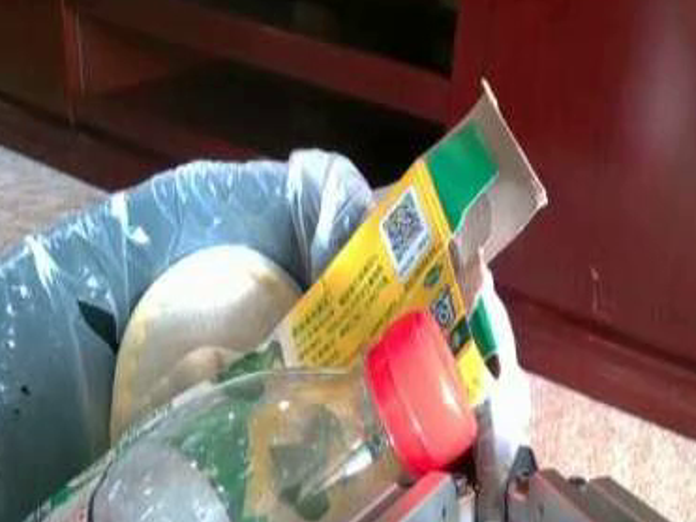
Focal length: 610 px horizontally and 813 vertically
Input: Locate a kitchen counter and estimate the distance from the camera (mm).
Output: The camera can't see the kitchen counter from here.
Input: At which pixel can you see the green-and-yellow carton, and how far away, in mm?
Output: (404, 246), 214 mm
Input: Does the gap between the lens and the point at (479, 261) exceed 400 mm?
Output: No.
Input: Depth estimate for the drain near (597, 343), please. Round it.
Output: I don't see any drain in this image.
